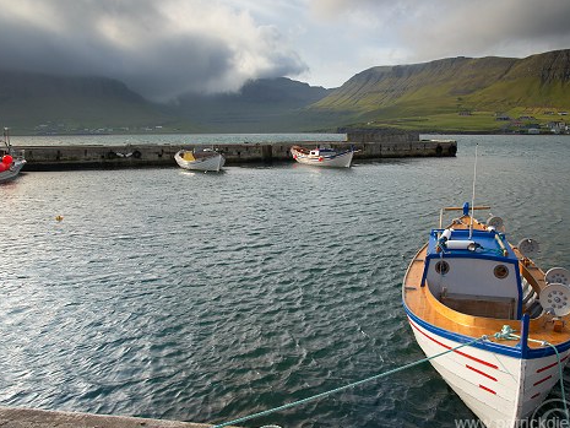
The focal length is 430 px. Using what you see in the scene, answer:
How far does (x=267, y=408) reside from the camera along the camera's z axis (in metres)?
10.4

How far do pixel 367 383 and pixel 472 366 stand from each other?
3148 millimetres

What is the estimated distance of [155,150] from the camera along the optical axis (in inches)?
2927

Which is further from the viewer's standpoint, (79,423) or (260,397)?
(260,397)

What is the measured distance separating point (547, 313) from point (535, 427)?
251 centimetres

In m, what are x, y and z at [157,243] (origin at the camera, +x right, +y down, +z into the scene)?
(-7.26, 1.68, 25.21)

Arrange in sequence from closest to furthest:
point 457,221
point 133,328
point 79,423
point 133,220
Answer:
point 79,423
point 133,328
point 457,221
point 133,220

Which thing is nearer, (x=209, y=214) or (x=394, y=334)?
(x=394, y=334)

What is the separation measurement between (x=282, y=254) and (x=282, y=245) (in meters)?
1.67

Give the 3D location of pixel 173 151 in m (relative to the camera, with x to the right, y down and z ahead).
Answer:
(-18.99, -10.69, 75.27)

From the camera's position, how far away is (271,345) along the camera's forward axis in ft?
43.9

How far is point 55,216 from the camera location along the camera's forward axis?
33530 mm

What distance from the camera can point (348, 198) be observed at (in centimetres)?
4084

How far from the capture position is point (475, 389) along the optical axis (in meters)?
9.28

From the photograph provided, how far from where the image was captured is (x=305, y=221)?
30.8 m

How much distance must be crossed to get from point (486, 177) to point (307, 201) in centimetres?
2986

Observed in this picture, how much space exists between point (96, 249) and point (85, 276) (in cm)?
461

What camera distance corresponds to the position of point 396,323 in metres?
14.6

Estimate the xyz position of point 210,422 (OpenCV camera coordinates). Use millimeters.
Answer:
(-1695, 4756, 10017)

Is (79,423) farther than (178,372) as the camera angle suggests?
No

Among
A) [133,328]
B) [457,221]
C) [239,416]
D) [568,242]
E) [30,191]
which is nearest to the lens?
[239,416]

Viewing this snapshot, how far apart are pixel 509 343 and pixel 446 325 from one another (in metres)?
1.86

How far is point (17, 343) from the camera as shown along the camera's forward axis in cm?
1391
